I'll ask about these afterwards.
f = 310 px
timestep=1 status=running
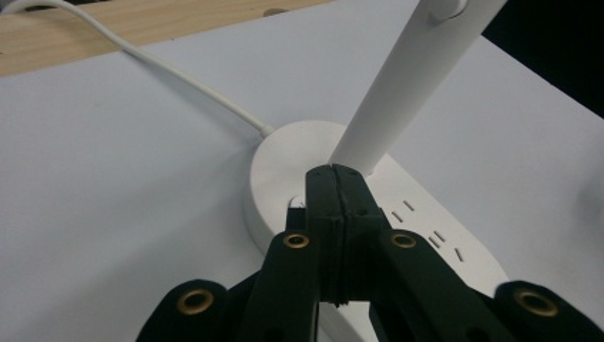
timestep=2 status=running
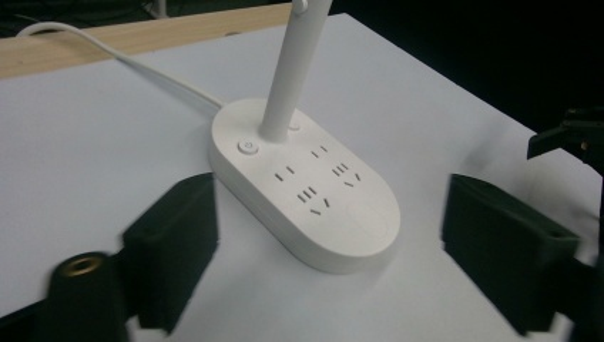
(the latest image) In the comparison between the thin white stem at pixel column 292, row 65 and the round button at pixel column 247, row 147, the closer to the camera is the thin white stem.
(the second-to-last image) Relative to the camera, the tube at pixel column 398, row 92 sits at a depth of 11.5 cm.
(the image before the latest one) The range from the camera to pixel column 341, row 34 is 33.4 cm.
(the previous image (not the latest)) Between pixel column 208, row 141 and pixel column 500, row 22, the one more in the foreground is pixel column 208, row 141.
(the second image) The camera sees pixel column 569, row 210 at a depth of 37.7 cm.
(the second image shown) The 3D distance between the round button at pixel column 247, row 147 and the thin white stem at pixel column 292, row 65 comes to 7.3 cm.
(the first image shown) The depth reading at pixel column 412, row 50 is 10.2 cm.
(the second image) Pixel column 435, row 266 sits 26.2 cm from the camera.
